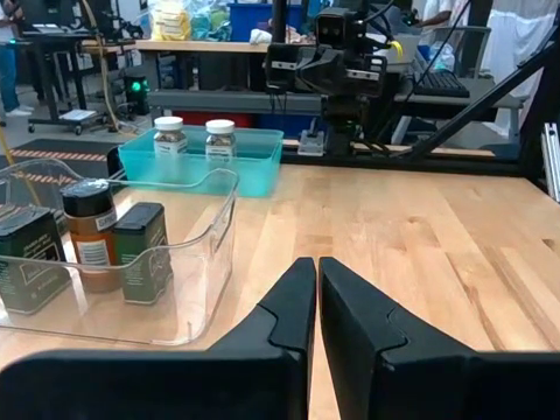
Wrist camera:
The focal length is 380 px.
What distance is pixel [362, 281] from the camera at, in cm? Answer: 8.6 cm from the camera.
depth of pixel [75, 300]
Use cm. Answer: Maybe 31.8 cm.
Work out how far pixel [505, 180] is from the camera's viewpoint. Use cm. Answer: The camera is 71.1 cm from pixel [505, 180].
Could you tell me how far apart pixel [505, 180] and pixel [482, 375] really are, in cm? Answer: I'd say 79.3 cm.
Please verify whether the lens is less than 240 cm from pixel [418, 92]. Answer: yes
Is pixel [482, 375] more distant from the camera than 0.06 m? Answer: no
